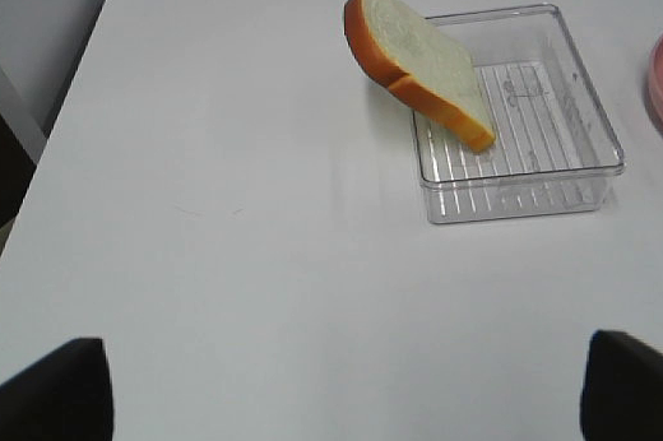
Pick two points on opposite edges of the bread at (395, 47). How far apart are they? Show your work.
Real span ≈ 13.7 cm
Edge pixels: (344, 10), (489, 115)
Span in the image = √((489 − 344)² + (115 − 10)²) = 179 px
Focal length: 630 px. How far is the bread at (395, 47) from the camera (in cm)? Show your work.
Depth = focal length × real span ÷ span in the image = 630 × 13.7 ÷ 179 = 48.2 cm
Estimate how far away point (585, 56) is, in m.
0.552
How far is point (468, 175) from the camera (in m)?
0.474
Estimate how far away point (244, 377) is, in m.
0.383
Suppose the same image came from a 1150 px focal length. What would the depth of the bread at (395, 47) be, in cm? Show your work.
Depth = focal length × real span ÷ span in the image = 1150 × 13.7 ÷ 179 = 88.0 cm
